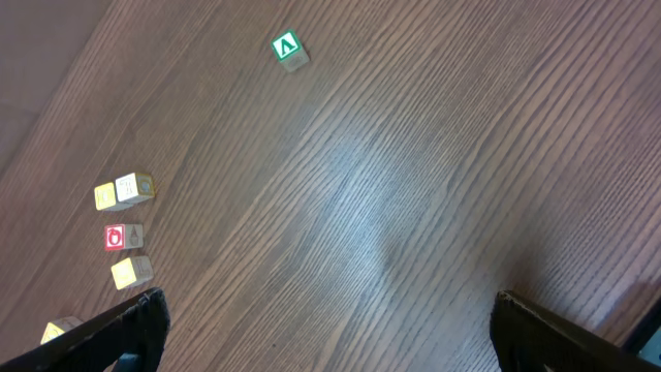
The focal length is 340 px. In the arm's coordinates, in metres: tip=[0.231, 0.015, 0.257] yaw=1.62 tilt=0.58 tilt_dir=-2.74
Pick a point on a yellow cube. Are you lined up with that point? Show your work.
Yellow cube: at (104, 191)
Spot straight below the gripper: (385, 244)
Gap right in the image ≈ -0.348 m
Gap up in the image ≈ 0.060 m
Image right, in the arm's axes = (cos(yaw), sin(yaw)) = (cos(1.62), sin(1.62)) = (-0.049, 0.999)
Image up, in the arm's axes = (-sin(yaw), cos(yaw)) = (-0.999, -0.049)
Move = gap right * image right + gap up * image up = -0.348 * (-0.049, 0.999) + 0.060 * (-0.999, -0.049) = (-0.043, -0.351) m
Target = tip + move = (0.231, 0.015) + (-0.043, -0.351) = (0.188, -0.336) m
Length of the move = sqrt((-0.043)^2 + (-0.351)^2) = 0.354 m
Lined up (within 0.02 m)? 0.354 >= 0.02, so no
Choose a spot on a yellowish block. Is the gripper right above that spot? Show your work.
Yellowish block: at (131, 270)
Spot straight below the gripper: (385, 244)
Gap right in the image ≈ -0.298 m
Gap up in the image ≈ -0.035 m
Image right, in the arm's axes = (cos(yaw), sin(yaw)) = (cos(1.62), sin(1.62)) = (-0.049, 0.999)
Image up, in the arm's axes = (-sin(yaw), cos(yaw)) = (-0.999, -0.049)
Move = gap right * image right + gap up * image up = -0.298 * (-0.049, 0.999) + (-0.035) * (-0.999, -0.049) = (0.050, -0.296) m
Target = tip + move = (0.231, 0.015) + (0.050, -0.296) = (0.281, -0.281) m
Length of the move = sqrt(0.050^2 + (-0.296)^2) = 0.300 m
Lined up (within 0.02 m)? 0.300 >= 0.02, so no
